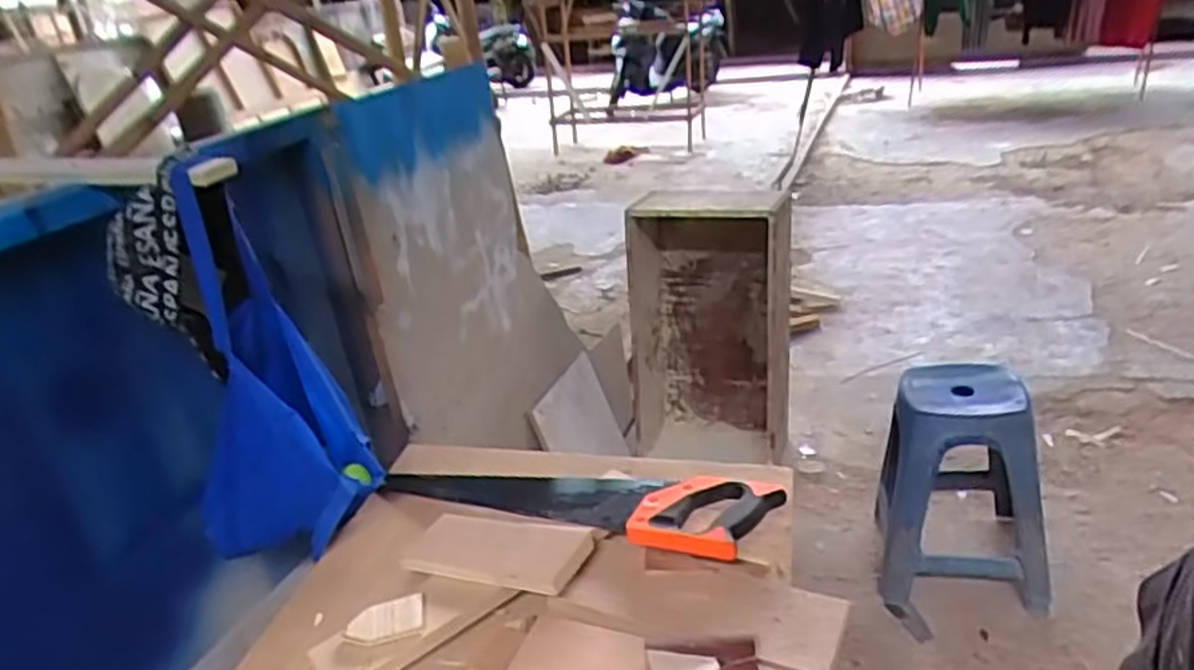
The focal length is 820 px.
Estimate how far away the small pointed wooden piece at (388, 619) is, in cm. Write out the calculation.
Edges: (342, 634), (424, 611)
Actual size ≈ 8.3 cm
Apparent size = √((424 - 342)² + (634 - 611)²) = 85 px
Depth = focal length · actual size / apparent size = 820 · 8.3 / 85 = 80.1 cm
